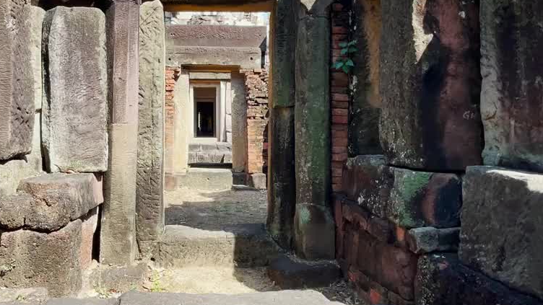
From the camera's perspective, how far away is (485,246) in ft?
7.75

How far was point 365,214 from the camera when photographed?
3781 millimetres

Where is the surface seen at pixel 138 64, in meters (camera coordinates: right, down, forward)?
(-1.30, -0.86, 4.42)

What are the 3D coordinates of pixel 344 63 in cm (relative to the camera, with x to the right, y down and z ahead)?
(66, -84, 446)

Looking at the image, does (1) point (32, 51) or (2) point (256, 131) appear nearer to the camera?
(1) point (32, 51)

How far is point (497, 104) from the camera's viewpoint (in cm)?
265

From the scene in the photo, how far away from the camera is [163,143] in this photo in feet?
15.0

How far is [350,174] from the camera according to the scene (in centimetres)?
417

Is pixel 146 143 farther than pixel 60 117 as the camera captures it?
Yes

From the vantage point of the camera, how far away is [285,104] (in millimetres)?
4906

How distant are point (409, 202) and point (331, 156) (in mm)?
1547

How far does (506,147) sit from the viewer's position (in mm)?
2558

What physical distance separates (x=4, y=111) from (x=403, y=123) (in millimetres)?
2724

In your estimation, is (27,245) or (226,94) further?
(226,94)

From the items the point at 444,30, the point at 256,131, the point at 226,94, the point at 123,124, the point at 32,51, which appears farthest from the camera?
the point at 226,94

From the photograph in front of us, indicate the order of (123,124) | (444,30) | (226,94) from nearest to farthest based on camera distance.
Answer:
(444,30) → (123,124) → (226,94)

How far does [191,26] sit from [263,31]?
1.76 m

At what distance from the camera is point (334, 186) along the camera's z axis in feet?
15.1

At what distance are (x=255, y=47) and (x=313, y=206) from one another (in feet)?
23.8

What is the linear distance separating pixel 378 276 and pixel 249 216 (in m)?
3.72

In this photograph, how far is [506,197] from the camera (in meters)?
2.20

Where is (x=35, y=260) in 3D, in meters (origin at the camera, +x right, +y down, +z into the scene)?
(-1.68, 0.77, 3.23)

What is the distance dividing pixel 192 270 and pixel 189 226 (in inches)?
32.5
